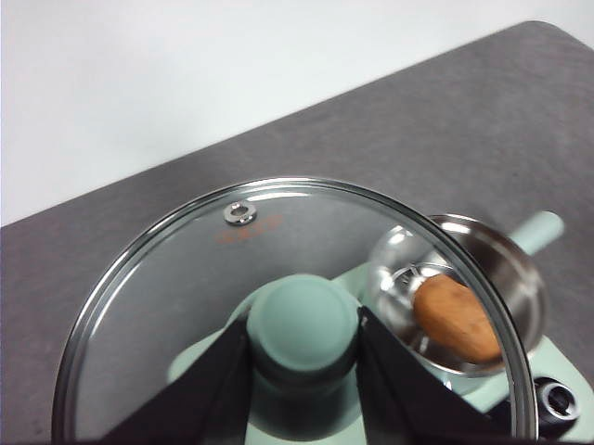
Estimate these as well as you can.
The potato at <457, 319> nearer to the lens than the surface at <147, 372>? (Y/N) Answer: N
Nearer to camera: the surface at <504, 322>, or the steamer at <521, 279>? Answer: surface at <504, 322>
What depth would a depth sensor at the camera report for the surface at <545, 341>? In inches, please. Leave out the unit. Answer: 17.3
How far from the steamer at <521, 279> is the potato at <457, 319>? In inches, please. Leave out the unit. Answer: 3.2
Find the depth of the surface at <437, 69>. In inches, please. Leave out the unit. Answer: 30.5
